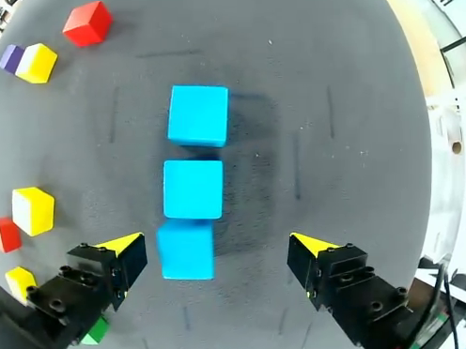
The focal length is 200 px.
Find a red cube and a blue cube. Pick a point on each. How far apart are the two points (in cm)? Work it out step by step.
Red cube: pixel (93, 27), depth ≈ 10.3 cm
Blue cube: pixel (197, 122), depth ≈ 10.0 cm
Gap in the image plane ≈ 12.8 cm
Depth gap = 10.3 − 10.0 = 0.3 cm
Distance = √(gap in the image plane² + depth gap²) = √(12.8² + 0.3²) = 12.8 cm
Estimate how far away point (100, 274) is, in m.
0.056
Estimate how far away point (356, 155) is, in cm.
13.6
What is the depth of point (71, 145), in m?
0.123
